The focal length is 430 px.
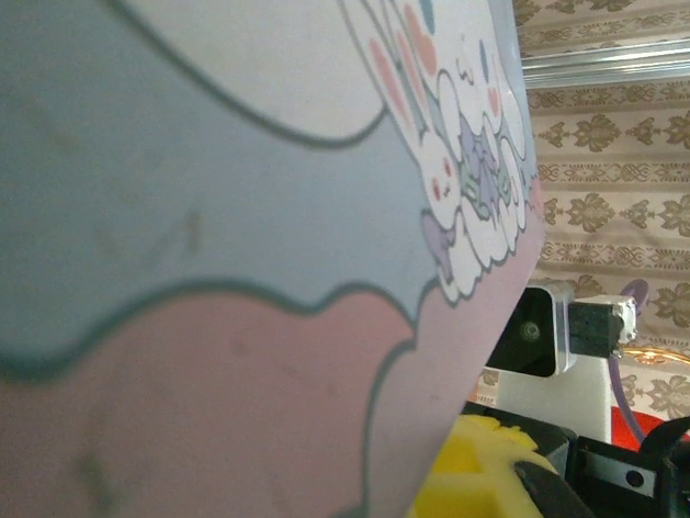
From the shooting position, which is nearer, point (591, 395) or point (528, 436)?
point (528, 436)

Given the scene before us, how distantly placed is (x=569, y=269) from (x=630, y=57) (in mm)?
367

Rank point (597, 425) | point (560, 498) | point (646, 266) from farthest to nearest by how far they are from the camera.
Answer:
point (646, 266) > point (597, 425) > point (560, 498)

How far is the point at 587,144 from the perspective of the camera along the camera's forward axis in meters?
0.737

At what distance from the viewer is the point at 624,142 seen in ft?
2.334

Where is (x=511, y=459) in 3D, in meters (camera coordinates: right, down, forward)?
(0.025, 0.030, 0.063)

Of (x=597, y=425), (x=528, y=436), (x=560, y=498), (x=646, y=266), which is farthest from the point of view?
(x=646, y=266)

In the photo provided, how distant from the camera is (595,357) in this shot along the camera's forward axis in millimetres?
180

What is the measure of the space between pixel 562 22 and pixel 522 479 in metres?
0.800

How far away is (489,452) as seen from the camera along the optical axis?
0.066 metres

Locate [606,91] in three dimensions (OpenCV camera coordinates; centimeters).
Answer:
(45.7, -29.3, 73.6)

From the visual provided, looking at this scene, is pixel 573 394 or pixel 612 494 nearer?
pixel 612 494

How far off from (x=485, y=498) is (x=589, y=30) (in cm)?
82.6

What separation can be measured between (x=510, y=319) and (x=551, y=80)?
73.1 centimetres

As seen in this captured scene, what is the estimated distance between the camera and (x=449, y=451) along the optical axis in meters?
0.070

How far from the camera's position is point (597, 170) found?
0.724 m

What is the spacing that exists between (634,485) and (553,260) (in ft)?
2.063

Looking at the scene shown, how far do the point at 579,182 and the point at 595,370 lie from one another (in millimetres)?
647

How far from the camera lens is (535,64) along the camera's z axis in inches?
30.10

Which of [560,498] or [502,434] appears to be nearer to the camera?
[560,498]

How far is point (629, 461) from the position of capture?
0.164 metres

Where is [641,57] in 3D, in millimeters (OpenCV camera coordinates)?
(491, -334, 697)

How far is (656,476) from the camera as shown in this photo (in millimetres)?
157
